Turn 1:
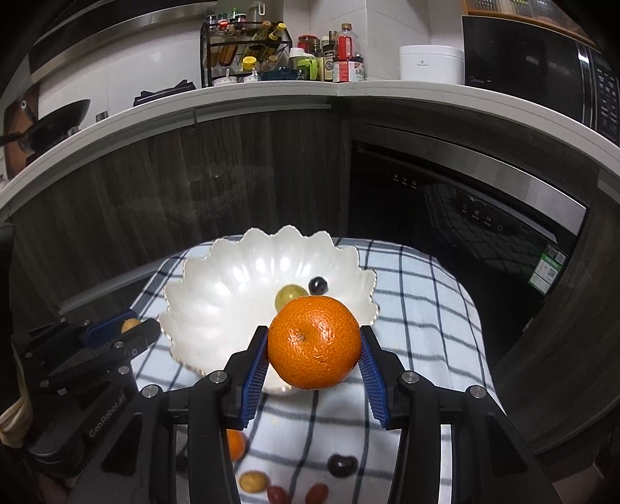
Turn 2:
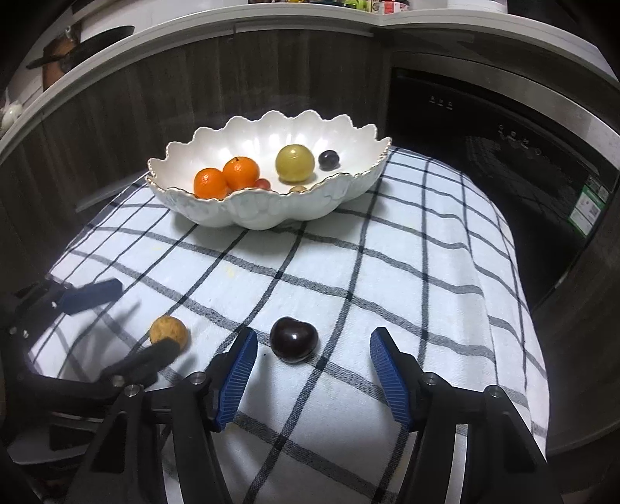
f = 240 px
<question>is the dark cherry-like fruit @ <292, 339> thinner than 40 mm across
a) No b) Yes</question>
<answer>b) Yes</answer>
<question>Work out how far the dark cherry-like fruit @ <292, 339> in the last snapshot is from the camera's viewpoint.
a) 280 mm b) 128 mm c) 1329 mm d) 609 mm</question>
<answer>b) 128 mm</answer>
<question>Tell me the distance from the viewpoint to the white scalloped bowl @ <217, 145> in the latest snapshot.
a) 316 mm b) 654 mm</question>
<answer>a) 316 mm</answer>
